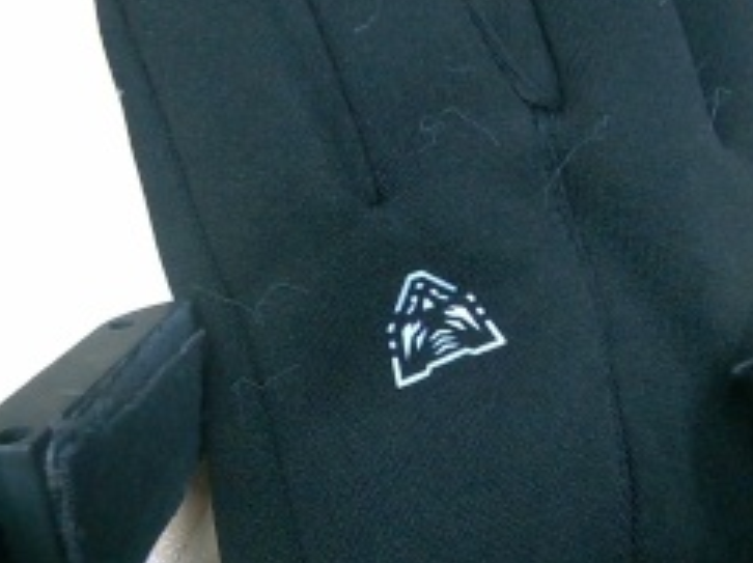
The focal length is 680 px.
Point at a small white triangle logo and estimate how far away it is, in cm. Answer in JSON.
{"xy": [446, 331], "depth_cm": 9.8}
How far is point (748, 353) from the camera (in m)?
0.103
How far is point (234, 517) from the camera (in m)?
0.093
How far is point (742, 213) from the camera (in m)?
0.113
